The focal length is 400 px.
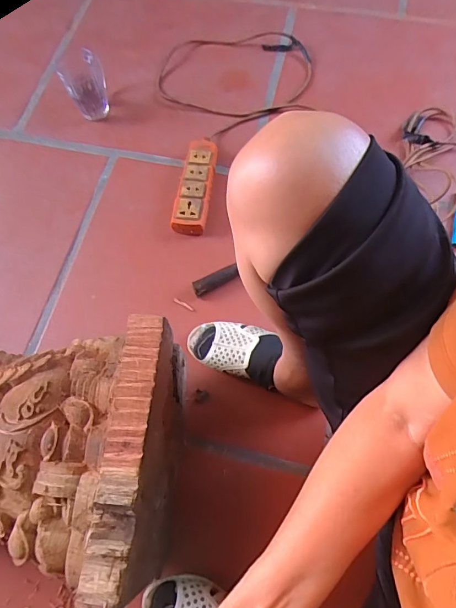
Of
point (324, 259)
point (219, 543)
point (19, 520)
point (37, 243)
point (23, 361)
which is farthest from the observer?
point (37, 243)

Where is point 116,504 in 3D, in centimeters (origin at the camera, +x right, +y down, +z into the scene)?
(-11.0, 19.8, 39.5)

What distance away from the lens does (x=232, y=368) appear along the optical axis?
626 mm

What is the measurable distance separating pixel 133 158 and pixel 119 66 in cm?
40.1

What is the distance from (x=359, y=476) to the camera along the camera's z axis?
1.032ft

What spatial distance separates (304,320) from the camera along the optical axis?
0.308 meters

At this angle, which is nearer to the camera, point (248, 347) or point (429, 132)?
point (248, 347)

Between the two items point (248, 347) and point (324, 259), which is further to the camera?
point (248, 347)

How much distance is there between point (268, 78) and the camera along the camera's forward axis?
0.949m

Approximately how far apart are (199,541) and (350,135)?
557 millimetres

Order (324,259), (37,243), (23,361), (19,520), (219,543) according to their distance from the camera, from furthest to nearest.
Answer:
(37,243) > (219,543) > (23,361) > (19,520) > (324,259)

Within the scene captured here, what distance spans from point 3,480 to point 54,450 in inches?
2.34

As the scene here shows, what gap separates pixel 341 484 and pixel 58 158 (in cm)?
84.7

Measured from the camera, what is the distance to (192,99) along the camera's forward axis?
2.916 ft

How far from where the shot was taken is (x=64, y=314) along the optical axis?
2.350 feet

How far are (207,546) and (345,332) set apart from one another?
1.425 ft

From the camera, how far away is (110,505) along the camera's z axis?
39.6 cm

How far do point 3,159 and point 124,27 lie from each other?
1.679 ft

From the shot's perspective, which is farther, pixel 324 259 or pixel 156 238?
pixel 156 238

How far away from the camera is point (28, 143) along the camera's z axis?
881 millimetres

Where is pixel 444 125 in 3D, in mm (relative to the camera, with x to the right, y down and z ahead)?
(445, -366, 840)

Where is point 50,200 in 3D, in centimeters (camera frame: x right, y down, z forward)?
(-35.2, -20.5, 80.3)

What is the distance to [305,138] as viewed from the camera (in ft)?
0.839
